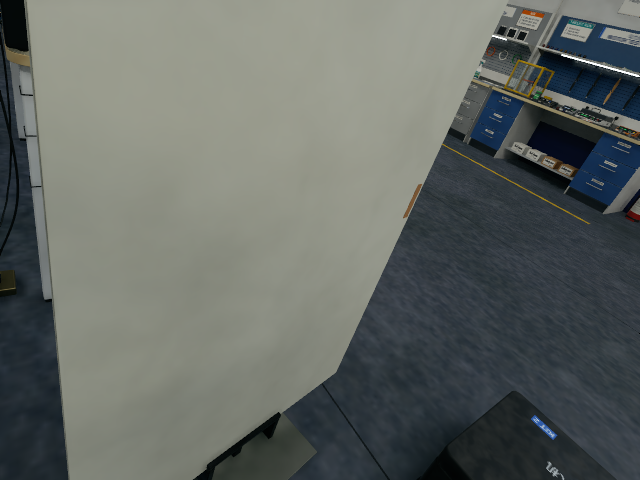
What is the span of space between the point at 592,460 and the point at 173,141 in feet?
4.360

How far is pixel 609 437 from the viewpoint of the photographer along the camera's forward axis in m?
1.426

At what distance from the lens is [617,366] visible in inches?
72.38

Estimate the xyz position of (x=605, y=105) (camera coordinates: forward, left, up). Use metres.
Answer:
(4.800, -3.601, 1.696)

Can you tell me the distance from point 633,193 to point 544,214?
189.2 cm

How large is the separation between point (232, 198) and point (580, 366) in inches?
76.43

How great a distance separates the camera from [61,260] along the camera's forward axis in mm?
347

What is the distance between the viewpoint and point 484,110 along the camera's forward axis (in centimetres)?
531.3

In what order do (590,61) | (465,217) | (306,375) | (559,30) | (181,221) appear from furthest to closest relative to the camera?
(559,30)
(590,61)
(465,217)
(306,375)
(181,221)

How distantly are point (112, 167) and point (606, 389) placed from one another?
6.835ft

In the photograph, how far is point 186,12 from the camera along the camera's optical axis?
1.013 feet

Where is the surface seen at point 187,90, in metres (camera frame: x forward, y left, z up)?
(0.345, 0.120, 0.136)

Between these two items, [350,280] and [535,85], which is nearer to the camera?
[350,280]

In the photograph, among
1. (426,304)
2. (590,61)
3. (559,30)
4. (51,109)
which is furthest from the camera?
(559,30)

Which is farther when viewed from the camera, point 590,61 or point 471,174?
point 590,61

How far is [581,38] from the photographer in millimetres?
4922

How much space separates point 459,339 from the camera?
1.663m

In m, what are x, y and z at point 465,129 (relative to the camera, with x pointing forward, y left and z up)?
(5.563, -2.127, 1.615)

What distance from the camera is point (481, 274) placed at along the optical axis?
223.9 cm

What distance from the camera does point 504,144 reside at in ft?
17.142

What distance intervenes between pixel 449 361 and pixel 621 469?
0.641 meters

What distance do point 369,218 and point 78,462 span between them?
0.608 metres

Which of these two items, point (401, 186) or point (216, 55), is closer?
point (216, 55)
